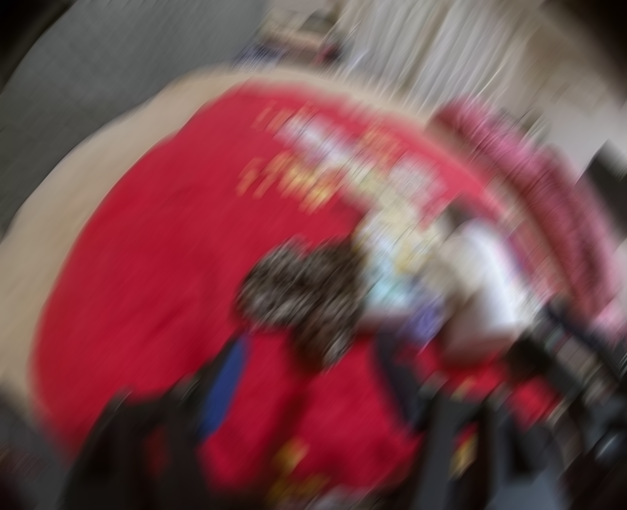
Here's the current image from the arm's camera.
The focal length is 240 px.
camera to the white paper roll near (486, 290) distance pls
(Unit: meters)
About 0.176 metres
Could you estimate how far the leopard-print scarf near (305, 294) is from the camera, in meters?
About 0.167 metres
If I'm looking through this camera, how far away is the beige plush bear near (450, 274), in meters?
About 0.184 metres
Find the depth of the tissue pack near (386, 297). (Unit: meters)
About 0.160 metres
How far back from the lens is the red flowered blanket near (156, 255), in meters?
About 0.169 metres
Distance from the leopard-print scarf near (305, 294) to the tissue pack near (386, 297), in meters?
About 0.056 metres
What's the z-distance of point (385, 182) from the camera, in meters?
About 0.367 metres
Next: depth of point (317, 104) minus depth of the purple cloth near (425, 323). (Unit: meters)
About 0.312 metres
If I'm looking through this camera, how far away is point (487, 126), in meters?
About 0.756 metres
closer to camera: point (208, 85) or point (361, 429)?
Point (361, 429)
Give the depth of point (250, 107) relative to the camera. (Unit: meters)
About 0.394 metres
